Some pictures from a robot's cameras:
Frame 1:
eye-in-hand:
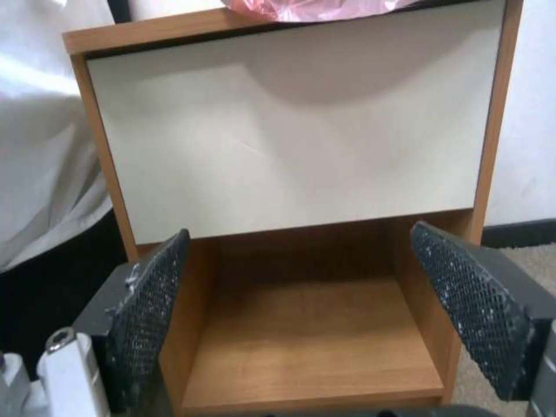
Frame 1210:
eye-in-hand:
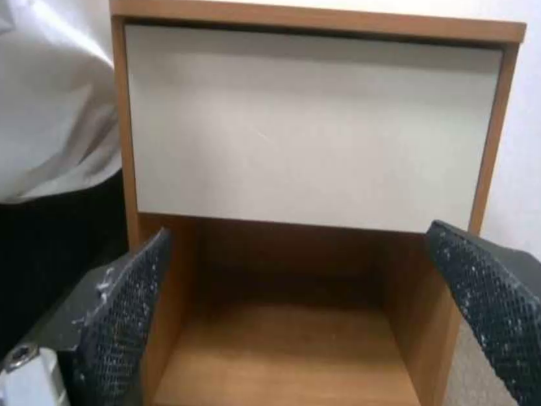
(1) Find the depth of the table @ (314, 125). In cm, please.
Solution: 32.3 cm
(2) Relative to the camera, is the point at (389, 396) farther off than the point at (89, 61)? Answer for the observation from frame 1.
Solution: yes
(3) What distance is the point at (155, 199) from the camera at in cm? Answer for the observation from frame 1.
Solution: 29.6 cm
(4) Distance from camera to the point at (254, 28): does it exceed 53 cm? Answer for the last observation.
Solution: no
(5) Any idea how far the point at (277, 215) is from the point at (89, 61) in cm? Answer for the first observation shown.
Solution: 20.5 cm
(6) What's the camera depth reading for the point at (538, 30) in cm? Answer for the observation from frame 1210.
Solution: 58.6 cm
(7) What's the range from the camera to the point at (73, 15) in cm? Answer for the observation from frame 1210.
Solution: 34.9 cm
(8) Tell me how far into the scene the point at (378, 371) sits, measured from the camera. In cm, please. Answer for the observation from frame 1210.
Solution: 49.9 cm
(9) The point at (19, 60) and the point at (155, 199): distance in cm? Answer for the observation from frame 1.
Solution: 16.2 cm
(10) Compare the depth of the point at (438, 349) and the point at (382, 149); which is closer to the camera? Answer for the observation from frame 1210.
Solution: the point at (382, 149)
